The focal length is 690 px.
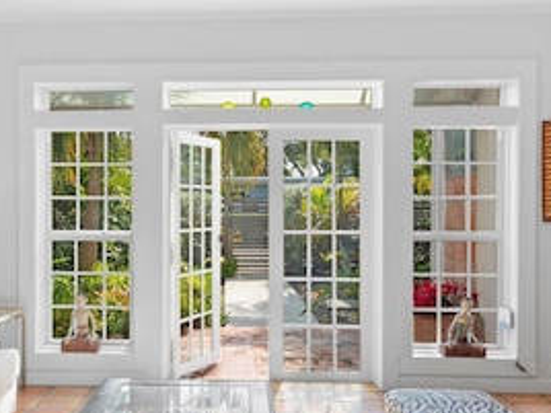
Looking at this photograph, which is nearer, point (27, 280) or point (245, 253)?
point (27, 280)

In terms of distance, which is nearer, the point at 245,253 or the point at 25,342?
the point at 25,342

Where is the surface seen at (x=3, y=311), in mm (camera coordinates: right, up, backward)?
(-1930, -742, -4750)

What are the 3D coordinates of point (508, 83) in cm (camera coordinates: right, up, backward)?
(165, 88, -515)

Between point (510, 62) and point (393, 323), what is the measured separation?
2017 millimetres

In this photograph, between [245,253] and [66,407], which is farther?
[245,253]

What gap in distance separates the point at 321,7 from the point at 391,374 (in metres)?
2.64

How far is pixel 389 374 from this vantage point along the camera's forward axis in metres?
5.06

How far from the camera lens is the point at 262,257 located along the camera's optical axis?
577cm

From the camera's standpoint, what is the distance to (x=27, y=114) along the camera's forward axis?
4.99 meters

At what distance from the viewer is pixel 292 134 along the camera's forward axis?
5.20 metres

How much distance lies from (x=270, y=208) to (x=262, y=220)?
15.0 inches

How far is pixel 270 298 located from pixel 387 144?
4.66 feet

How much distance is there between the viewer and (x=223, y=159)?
20.2ft

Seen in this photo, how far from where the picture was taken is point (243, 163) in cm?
618

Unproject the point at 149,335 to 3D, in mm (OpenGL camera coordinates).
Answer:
(-938, -956, -5029)

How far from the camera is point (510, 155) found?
5.20 meters

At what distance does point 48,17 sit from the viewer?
495 centimetres

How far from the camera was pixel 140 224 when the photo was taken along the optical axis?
16.6 feet

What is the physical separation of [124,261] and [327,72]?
205 cm

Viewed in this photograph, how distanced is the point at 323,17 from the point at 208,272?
2169 millimetres
